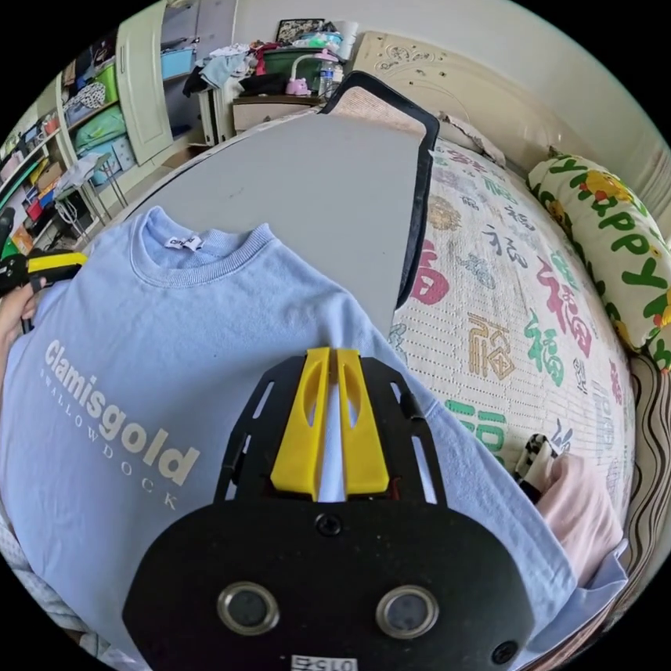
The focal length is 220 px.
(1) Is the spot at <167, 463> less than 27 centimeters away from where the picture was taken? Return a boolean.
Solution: True
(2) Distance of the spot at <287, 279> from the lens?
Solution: ~19.5 centimeters
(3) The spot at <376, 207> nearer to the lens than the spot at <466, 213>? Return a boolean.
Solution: True
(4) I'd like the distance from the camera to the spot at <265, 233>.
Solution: ~21.2 centimeters
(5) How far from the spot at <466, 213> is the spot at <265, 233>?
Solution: ~40.1 centimeters
